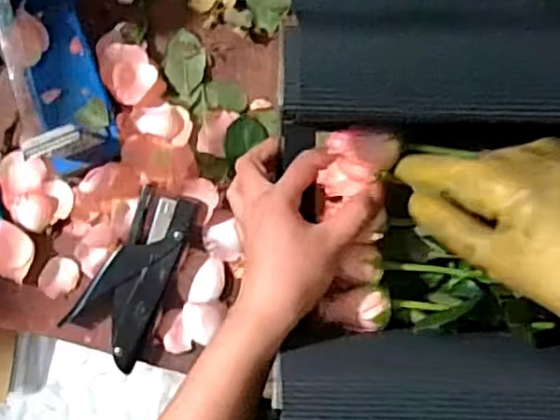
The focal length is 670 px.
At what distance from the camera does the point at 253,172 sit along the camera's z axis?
0.499m

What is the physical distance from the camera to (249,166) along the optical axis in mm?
502

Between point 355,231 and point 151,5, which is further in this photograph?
point 151,5

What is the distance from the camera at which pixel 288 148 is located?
507mm

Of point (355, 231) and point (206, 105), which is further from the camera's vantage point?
point (206, 105)

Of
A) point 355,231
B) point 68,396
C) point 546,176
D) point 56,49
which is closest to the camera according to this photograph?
point 546,176

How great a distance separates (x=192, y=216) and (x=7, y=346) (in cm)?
25.3

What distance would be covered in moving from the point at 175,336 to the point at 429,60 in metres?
0.303

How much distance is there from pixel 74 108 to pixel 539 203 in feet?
1.146

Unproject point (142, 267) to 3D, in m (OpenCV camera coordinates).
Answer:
(-0.115, 0.048, 0.546)

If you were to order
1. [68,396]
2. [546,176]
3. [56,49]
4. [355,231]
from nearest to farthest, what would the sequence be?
[546,176] < [355,231] < [56,49] < [68,396]

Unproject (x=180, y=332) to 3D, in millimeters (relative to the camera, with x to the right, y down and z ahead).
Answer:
(-86, 105, 567)

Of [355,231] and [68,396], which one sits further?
[68,396]

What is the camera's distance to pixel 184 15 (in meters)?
0.557

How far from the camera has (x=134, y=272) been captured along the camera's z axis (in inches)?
21.49

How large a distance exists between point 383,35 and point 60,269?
1.081ft

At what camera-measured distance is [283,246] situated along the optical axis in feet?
1.457

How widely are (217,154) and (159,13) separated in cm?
12.9

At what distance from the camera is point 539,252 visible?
0.374 metres

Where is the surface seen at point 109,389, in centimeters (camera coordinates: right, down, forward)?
(-29.9, 31.5, 114.4)

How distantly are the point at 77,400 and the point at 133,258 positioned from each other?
70.0 cm

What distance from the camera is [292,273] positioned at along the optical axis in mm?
439

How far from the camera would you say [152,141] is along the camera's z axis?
542 mm
